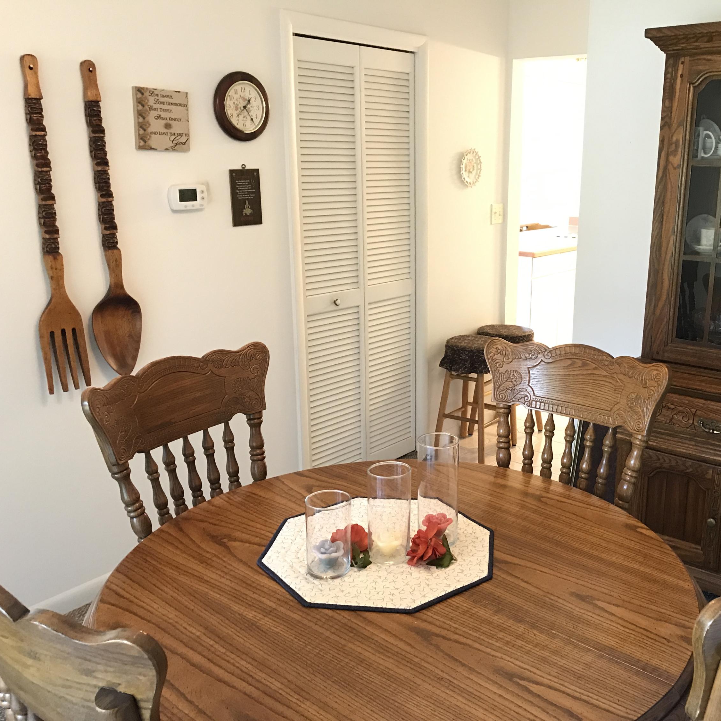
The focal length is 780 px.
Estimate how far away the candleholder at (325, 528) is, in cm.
155.6
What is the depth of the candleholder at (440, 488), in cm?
174.9
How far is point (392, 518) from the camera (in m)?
1.560
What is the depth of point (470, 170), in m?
4.062
